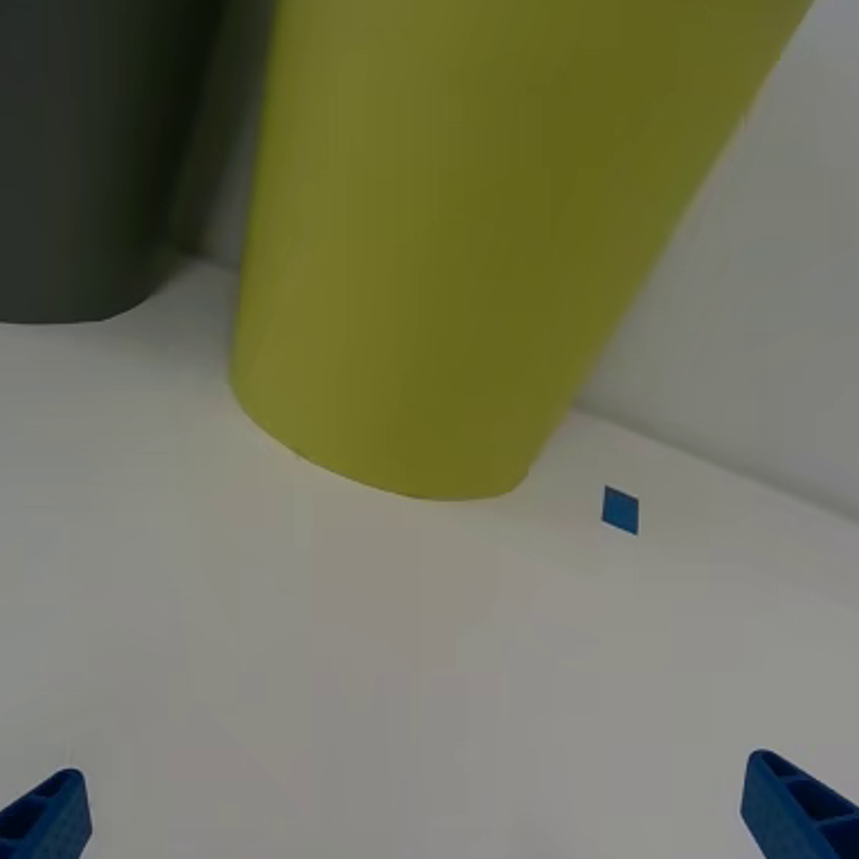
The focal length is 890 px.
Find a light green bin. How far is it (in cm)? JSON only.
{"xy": [491, 172], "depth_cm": 29.9}
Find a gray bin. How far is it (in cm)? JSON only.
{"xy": [39, 59], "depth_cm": 32.3}
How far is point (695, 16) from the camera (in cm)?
27.1
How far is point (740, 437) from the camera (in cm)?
51.8
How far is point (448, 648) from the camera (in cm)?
31.1
